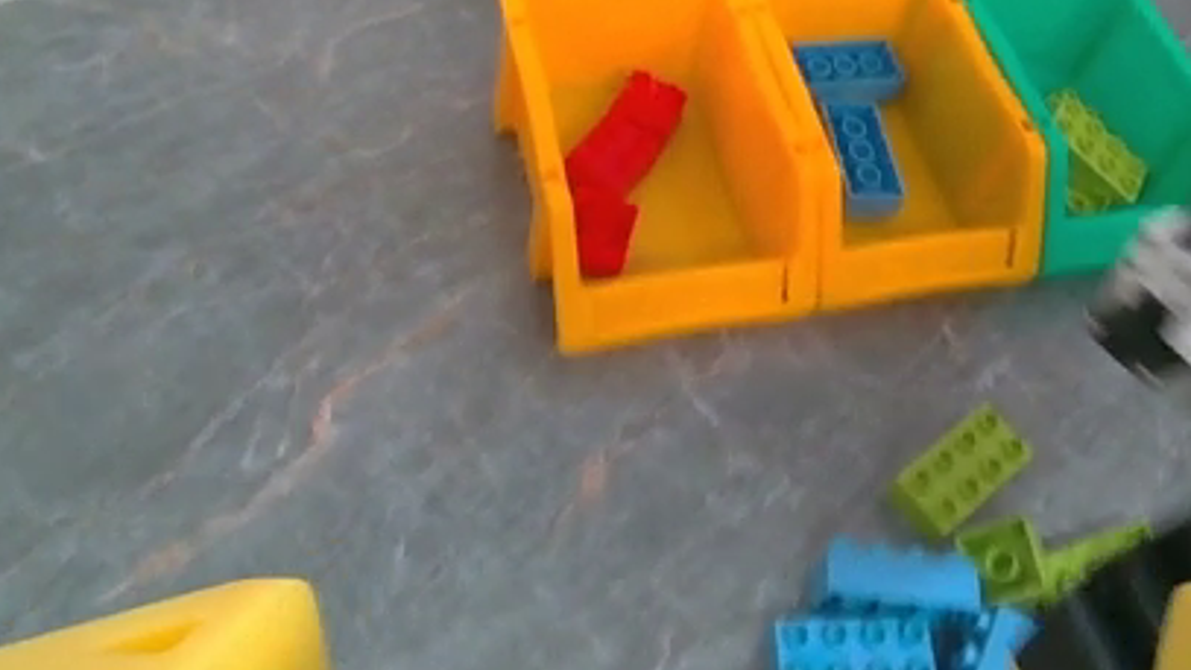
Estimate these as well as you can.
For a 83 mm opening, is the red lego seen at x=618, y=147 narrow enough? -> Yep.
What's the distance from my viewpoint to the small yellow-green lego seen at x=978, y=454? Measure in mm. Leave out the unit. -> 514
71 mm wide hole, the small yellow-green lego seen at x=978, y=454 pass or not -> Yep.
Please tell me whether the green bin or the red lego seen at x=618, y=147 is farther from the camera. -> green bin
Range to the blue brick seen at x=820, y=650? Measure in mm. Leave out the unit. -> 445
